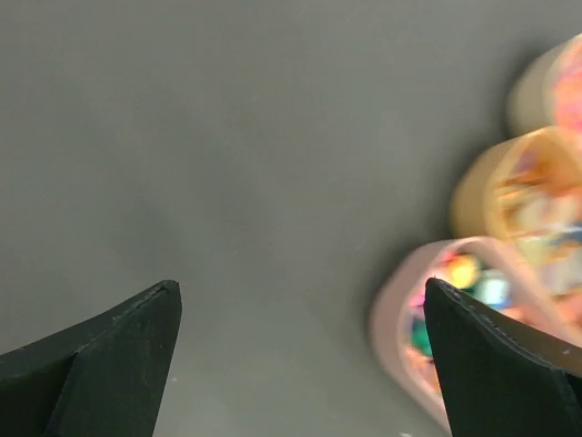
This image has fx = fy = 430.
the surface at [543, 14] depth estimate:
353 millimeters
depth reading for the surface at [106, 420]:
92 millimeters
farther object (the surface at [210, 32] | the surface at [408, 51]):
the surface at [408, 51]
